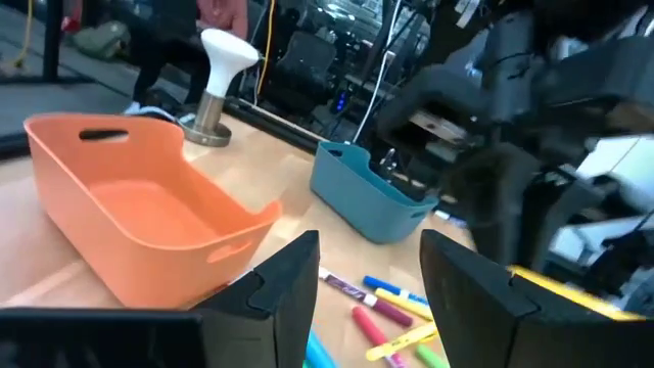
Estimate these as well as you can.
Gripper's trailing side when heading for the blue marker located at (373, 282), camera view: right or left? Left.
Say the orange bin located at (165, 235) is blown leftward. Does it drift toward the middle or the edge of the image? The edge.
